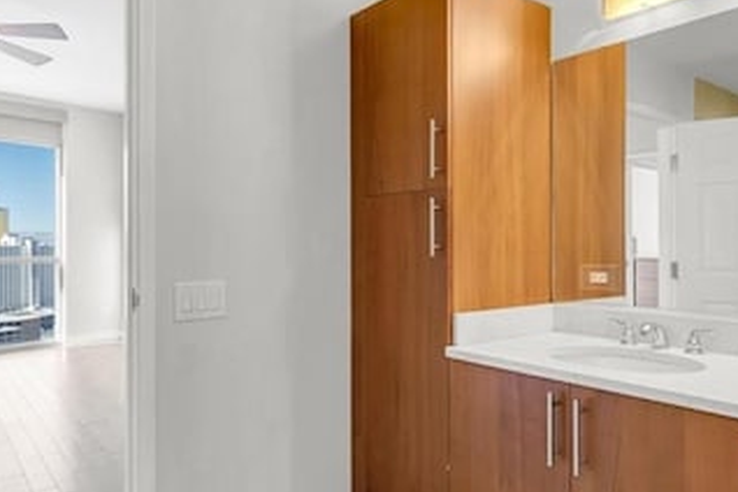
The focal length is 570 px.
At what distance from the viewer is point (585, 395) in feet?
4.86

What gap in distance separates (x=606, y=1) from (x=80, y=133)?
6.16m

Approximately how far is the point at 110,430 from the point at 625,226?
3.45 metres

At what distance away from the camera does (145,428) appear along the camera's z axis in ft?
6.18

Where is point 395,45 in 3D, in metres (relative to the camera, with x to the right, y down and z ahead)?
(0.11, -0.75, 2.12)

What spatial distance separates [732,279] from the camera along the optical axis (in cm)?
176

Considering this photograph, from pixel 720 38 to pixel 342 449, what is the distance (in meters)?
2.02

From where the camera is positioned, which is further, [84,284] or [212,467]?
[84,284]

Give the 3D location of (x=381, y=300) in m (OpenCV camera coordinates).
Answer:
(0.06, 0.21, 2.21)

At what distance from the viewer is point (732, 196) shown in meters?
1.77

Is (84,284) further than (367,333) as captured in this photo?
Yes

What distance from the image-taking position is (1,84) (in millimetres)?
5653

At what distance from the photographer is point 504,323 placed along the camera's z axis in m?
2.07

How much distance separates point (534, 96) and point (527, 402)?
46.7 inches

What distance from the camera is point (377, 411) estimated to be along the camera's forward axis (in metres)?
2.24

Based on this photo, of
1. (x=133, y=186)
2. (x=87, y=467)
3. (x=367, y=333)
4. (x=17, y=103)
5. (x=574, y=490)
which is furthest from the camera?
(x=17, y=103)

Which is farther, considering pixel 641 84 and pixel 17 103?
pixel 17 103

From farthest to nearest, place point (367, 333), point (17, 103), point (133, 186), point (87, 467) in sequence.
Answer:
point (17, 103) > point (87, 467) > point (367, 333) > point (133, 186)

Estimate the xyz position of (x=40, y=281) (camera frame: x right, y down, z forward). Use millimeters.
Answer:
(-3710, 412, 6700)

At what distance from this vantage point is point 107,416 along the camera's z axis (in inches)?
164

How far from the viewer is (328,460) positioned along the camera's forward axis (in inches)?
90.9

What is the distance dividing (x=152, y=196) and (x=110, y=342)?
589 cm

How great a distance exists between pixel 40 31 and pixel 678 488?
4095mm
